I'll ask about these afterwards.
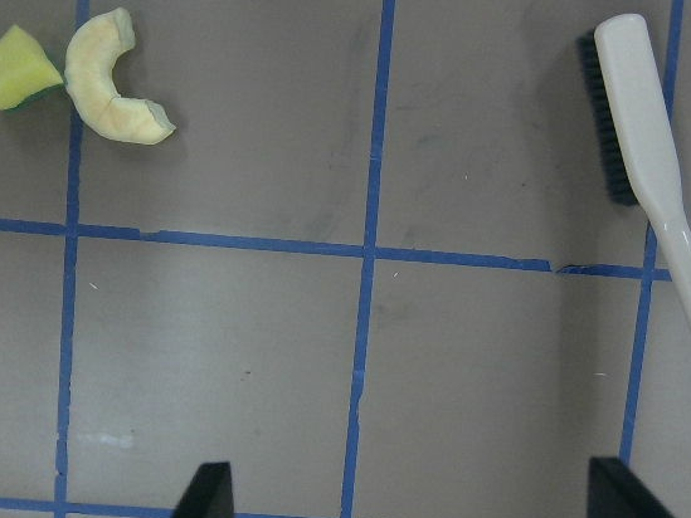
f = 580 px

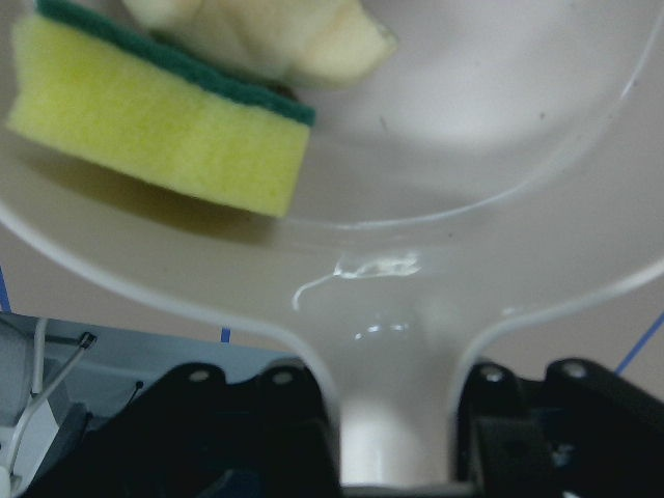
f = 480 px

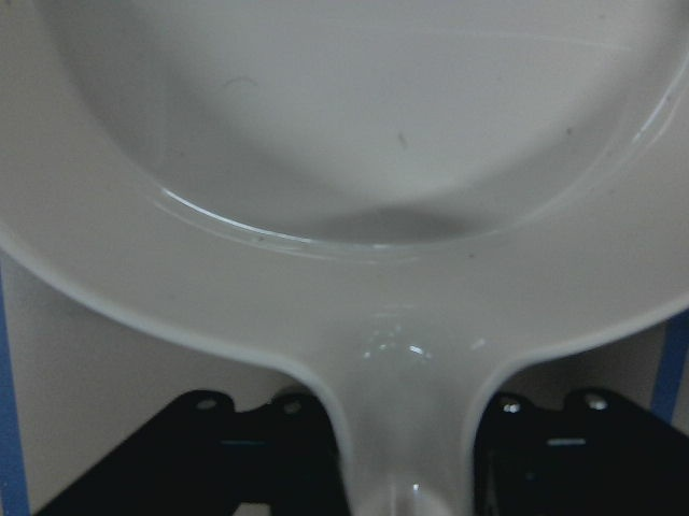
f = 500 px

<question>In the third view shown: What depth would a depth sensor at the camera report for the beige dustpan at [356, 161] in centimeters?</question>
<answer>14.9</answer>
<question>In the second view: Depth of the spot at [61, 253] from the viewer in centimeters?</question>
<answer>12.3</answer>
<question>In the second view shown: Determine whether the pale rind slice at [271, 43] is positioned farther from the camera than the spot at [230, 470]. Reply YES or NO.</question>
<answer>YES</answer>
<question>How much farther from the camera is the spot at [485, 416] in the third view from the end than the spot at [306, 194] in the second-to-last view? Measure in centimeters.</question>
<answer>32.1</answer>
